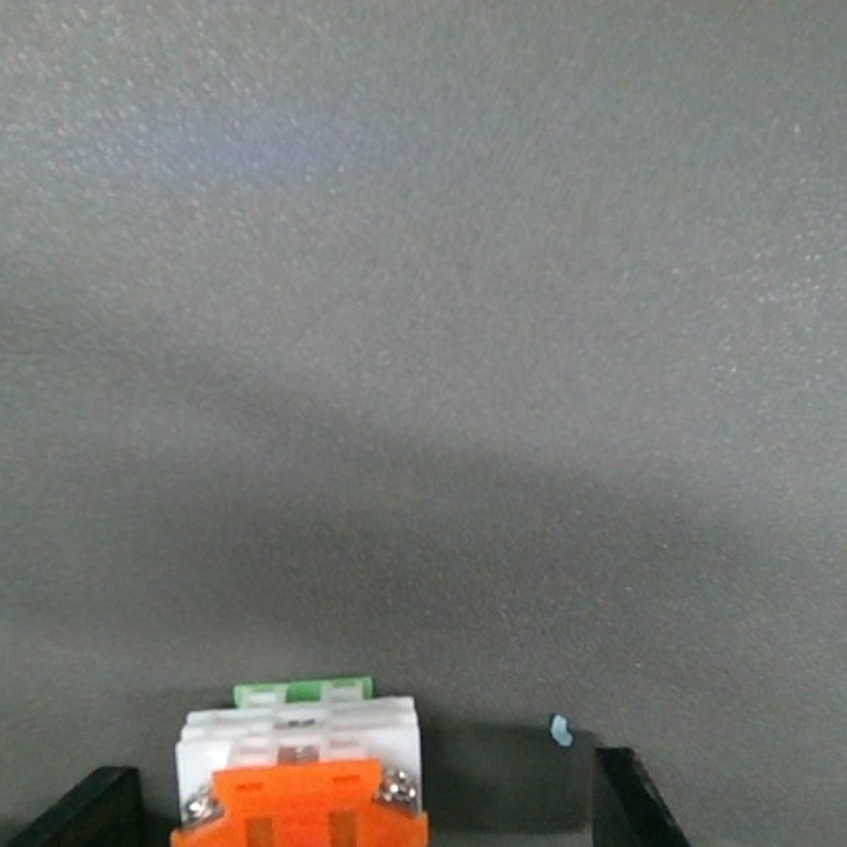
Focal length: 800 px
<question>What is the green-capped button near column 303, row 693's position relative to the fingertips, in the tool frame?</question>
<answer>Left 1.0 cm / up 3.0 cm / back 1.9 cm</answer>
